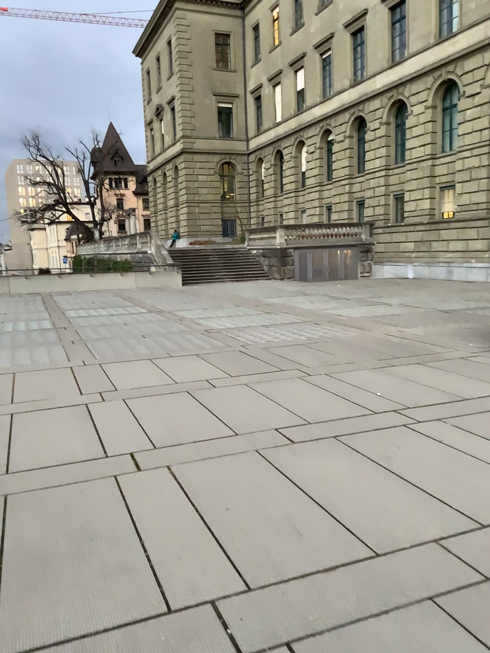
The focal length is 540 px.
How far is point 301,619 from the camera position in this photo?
7.85 feet

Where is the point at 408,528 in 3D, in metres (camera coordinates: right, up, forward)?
(0.96, -1.22, 3.18)

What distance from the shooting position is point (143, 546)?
3.04m

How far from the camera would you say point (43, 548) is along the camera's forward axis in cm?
303

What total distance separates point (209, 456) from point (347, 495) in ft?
3.94

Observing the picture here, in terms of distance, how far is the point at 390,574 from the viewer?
272 cm

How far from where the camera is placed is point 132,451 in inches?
176

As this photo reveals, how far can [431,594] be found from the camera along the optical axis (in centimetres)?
256

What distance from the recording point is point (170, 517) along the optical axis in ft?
11.0

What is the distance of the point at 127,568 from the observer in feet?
9.25

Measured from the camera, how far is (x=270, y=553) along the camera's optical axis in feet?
9.63

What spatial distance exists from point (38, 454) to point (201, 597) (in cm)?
239

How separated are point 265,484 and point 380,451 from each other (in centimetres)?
110

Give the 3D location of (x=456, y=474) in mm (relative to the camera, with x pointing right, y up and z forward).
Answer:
(1540, -1123, 3918)

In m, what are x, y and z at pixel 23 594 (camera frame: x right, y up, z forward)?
(-1.07, -1.33, 2.62)
